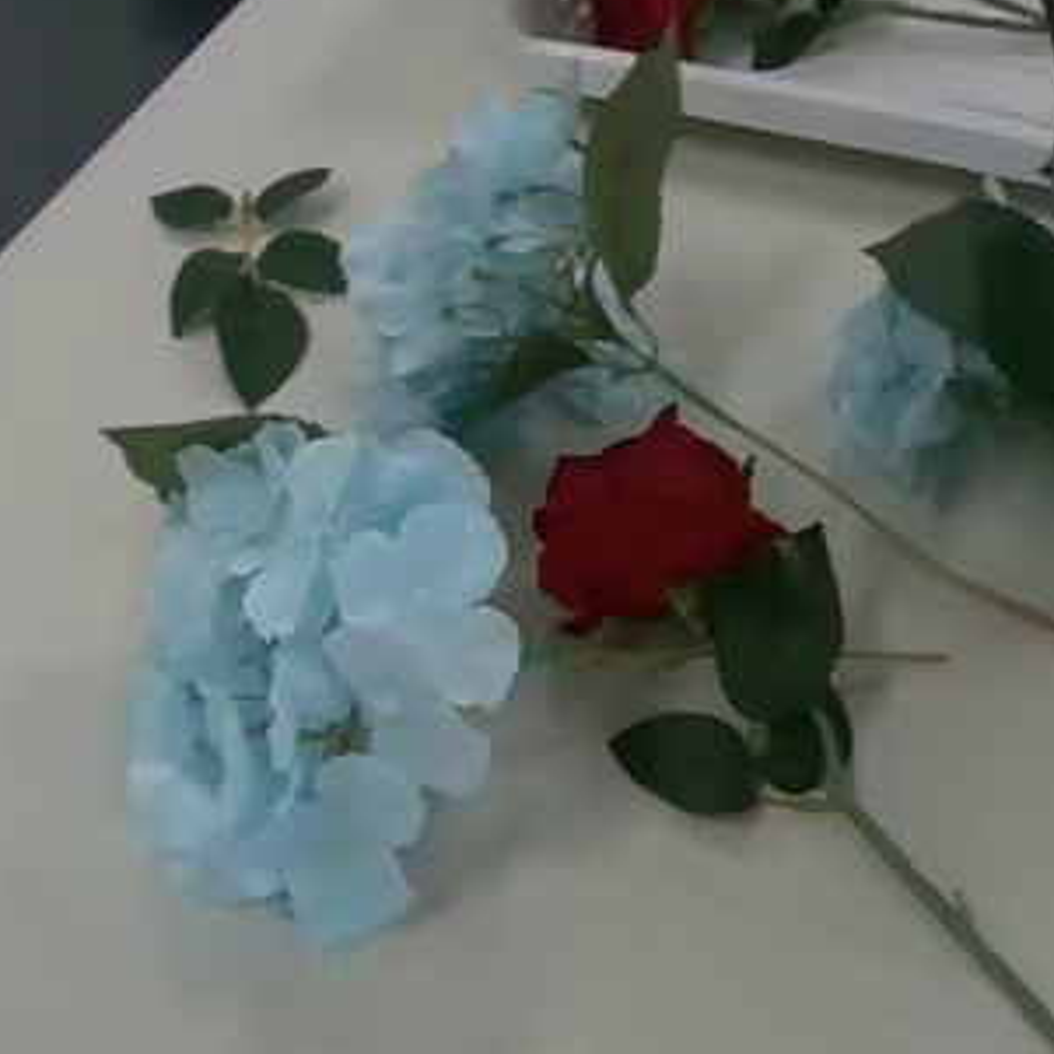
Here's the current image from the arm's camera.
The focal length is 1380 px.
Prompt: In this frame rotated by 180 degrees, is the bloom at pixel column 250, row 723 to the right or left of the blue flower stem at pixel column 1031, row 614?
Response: right

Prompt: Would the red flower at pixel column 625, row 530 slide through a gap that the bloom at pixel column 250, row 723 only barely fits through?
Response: yes

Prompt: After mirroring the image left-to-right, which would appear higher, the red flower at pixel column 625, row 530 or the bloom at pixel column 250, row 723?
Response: the red flower

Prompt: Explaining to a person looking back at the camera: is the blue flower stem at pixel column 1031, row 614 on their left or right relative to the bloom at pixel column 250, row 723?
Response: left

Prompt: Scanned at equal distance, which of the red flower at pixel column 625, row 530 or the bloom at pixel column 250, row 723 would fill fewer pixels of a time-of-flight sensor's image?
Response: the red flower

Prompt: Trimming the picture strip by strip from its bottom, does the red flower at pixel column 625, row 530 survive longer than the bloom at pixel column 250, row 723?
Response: yes

